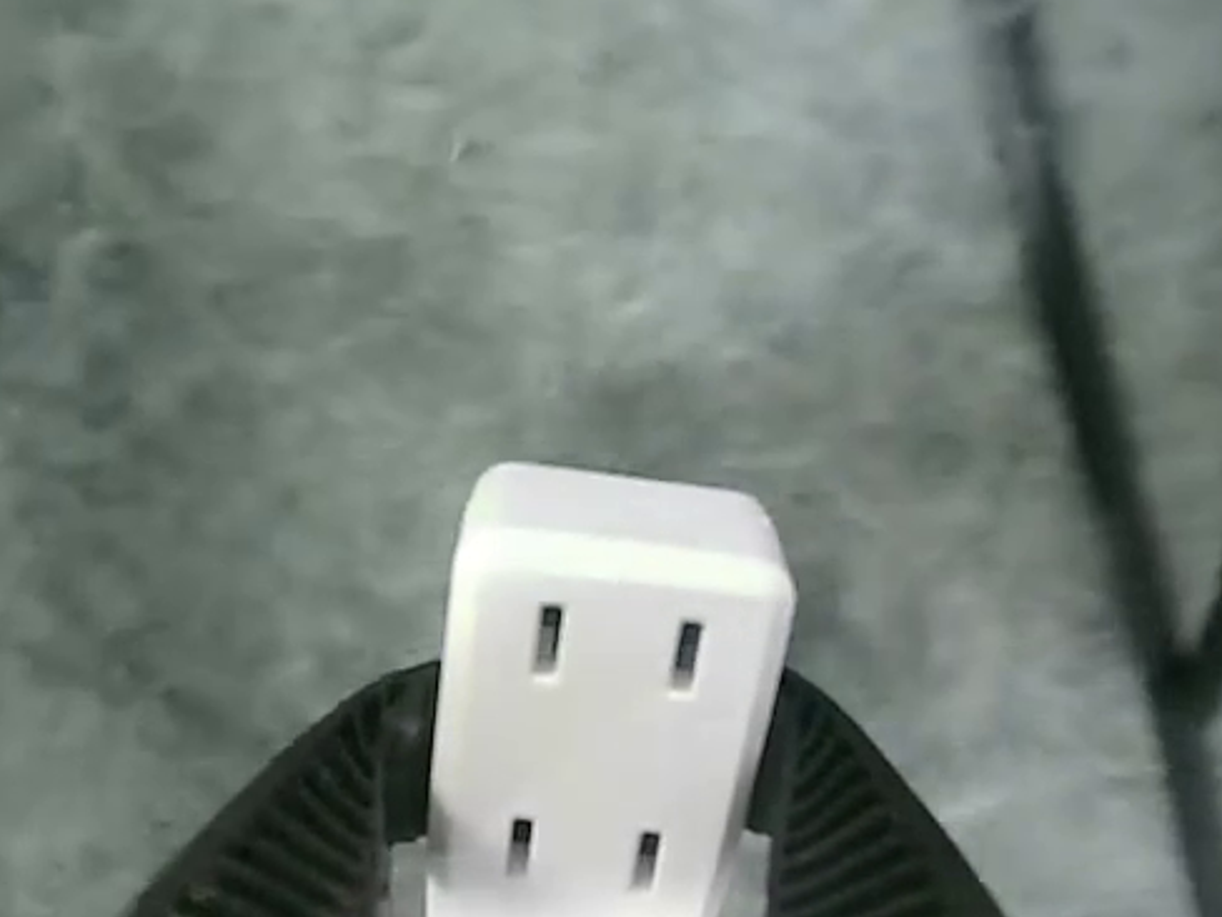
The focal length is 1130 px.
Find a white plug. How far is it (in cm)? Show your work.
Pixel: (622, 607)
Edges: (435, 720), (758, 762)
Span in pixels = √((758 − 435)² + (762 − 720)²) = 326 px
Physical span ≈ 3.3 cm
Distance = focal length × physical span / span in pixels = 1130 × 3.3 / 326 = 11.4 cm
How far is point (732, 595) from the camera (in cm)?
10.8
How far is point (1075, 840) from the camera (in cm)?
14.4
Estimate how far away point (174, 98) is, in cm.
13.0
